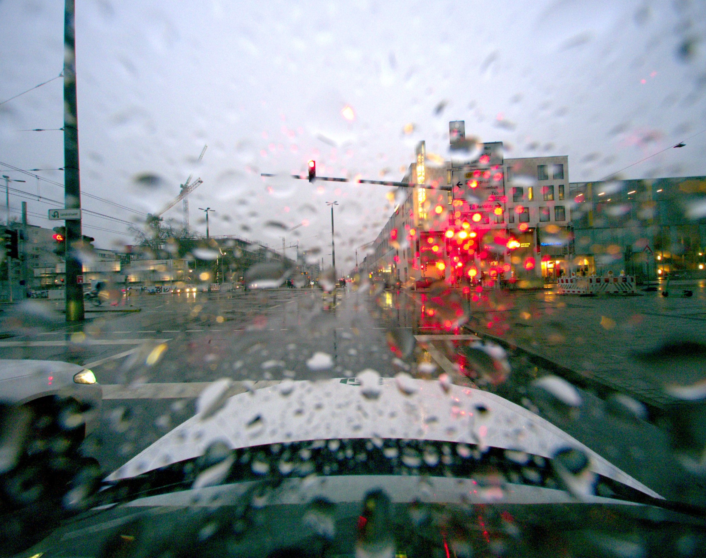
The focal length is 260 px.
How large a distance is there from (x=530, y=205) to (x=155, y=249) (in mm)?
96846

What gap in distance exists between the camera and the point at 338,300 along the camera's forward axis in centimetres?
1893

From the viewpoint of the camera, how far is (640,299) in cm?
1420

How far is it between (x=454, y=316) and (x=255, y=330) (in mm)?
7127

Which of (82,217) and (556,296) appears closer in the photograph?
(82,217)

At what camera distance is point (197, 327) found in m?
8.19

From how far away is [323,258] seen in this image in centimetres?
3966

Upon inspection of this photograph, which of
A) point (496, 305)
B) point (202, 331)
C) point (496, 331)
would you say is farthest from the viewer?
point (496, 305)

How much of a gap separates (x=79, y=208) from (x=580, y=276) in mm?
24200

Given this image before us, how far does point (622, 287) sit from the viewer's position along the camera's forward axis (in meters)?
14.9

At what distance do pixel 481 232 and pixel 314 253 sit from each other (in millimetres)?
30198

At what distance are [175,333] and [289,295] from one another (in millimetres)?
31700

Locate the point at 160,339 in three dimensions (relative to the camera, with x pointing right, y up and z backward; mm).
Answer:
(-5095, -1580, -6809)

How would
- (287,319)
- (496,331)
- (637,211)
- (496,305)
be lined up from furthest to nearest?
(637,211) → (496,305) → (287,319) → (496,331)

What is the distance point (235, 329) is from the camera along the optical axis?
8014 millimetres

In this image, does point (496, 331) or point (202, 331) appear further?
point (202, 331)

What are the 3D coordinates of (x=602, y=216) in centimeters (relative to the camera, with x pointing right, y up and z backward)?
(4374, 1071, -4724)

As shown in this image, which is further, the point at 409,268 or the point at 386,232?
the point at 386,232

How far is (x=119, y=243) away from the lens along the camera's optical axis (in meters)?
11.0

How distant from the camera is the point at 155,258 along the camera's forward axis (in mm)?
79815

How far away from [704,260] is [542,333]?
69632mm

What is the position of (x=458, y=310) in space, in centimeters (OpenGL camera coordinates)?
(430, -139, -1133)

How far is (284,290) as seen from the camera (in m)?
39.3
